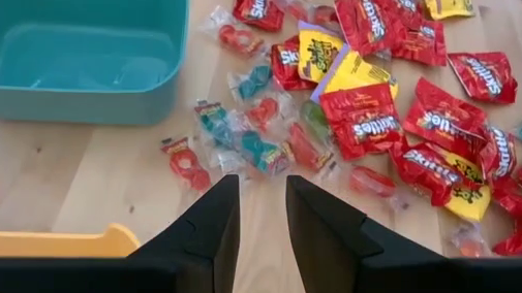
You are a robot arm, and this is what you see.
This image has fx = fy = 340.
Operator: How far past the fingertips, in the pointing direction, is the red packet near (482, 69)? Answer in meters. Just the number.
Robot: 0.293
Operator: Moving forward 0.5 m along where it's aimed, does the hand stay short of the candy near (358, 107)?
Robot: No.
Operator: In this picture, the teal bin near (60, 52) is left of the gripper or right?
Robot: left
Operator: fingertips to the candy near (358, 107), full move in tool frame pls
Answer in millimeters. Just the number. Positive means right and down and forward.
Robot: +108, +36, +225
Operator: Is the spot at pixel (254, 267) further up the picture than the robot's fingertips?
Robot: No.
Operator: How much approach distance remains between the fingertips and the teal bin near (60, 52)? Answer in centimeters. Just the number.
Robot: 25.4
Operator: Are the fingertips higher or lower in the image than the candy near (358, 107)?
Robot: Lower.
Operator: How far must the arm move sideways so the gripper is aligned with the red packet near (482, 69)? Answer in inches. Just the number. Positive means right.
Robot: +10.7
